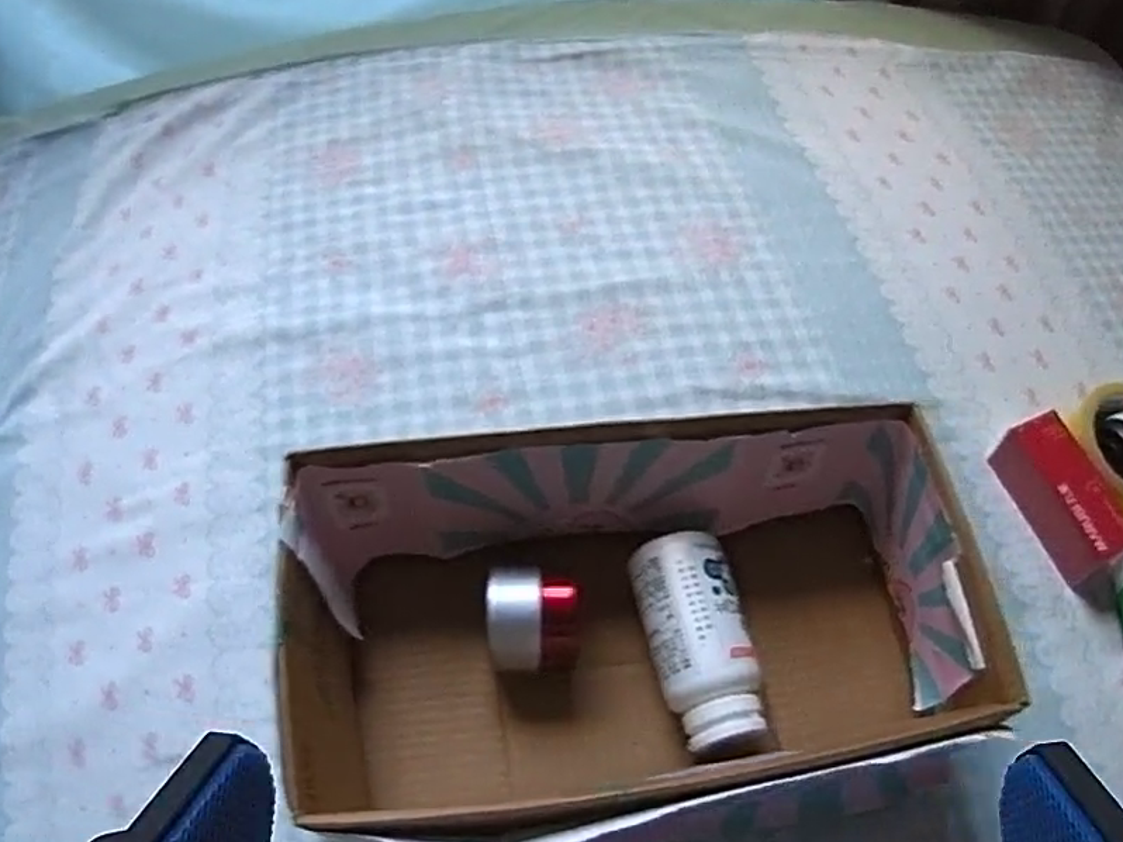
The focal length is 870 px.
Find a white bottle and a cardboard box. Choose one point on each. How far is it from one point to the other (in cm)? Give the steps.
White bottle: at (683, 586), depth: about 41.4 cm
Cardboard box: at (410, 745), depth: about 40.3 cm
Gap in the image plane: about 15.5 cm
Depth gap = 41.4 - 40.3 = 1.1 cm
Total distance = sqrt(gap in the image plane^2 + depth gap^2) = sqrt(15.5^2 + 1.1^2) = 15.5 cm
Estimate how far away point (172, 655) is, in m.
0.411
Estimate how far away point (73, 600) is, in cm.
41.8
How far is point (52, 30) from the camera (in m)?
0.736
